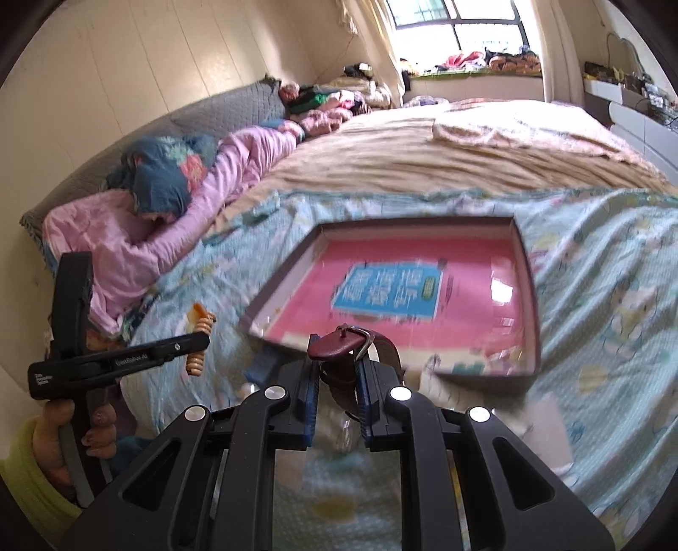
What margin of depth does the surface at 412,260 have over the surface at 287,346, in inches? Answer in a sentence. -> The surface at 412,260 is 3.6 inches farther back.
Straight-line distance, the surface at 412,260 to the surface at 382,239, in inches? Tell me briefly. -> Roughly 2.8 inches.
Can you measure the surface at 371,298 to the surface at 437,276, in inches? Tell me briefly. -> roughly 3.2 inches
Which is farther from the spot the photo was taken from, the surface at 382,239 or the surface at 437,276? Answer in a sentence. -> The surface at 382,239 sits farther back.
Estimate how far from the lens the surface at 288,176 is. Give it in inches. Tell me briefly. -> Close to 34.1 inches.
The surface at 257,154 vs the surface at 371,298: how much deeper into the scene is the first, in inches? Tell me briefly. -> 26.3 inches more distance.
